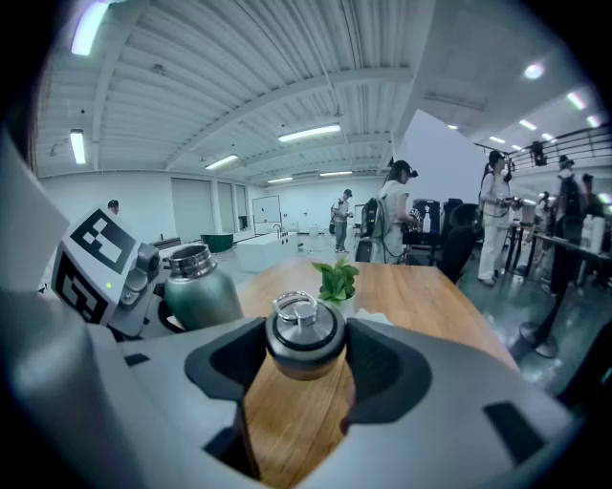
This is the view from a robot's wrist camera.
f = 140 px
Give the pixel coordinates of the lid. 306,334
